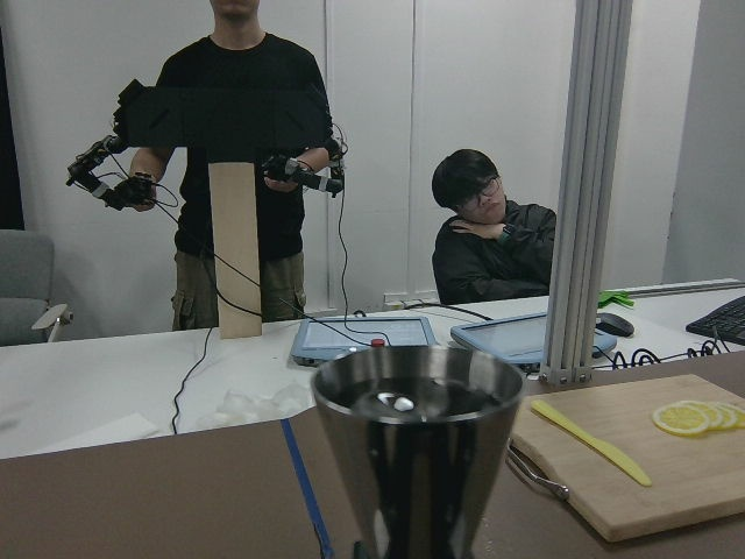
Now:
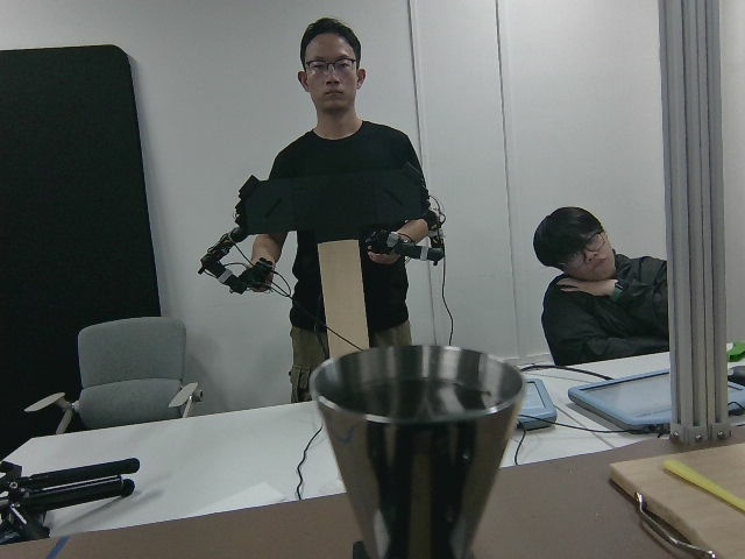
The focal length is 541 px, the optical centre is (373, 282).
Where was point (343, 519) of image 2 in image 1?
[220, 456]
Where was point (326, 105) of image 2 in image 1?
[225, 9]
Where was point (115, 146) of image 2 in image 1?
out of view
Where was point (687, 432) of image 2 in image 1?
[554, 375]
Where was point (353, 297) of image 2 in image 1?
[244, 224]
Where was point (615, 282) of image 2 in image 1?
[503, 226]
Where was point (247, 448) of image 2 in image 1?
[120, 378]
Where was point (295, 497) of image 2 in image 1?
[170, 430]
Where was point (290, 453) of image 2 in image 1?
[167, 383]
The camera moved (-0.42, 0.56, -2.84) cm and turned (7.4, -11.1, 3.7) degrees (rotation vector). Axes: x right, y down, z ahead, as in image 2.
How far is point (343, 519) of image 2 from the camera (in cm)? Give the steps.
Match in image 1: (220, 456)
Lens distortion: small
With the camera's turn undone = (220, 456) rotated by (-7.4, 11.1, -3.7) degrees = (338, 536)
Parallax in y = 536 − 519 = 17 px
Pixels from centre = 536 − 282 = 254 px
Depth = (focal length × move down − pixels from centre × move ahead) / parallax = (541 × 0.56 − 254 × (-2.84)) / 17 = (302.96 − (-721.36)) / 17 = 1024.32 / 17 = 60.3 cm
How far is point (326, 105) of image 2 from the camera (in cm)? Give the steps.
Match in image 1: (225, 9)
Lens distortion: small
With the camera's turn undone = (225, 9) rotated by (-7.4, 11.1, -3.7) degrees = (325, 105)
Parallax in x = 325 − 326 = -1 px, too small to triangulate
Depth ≈ 161.0 cm
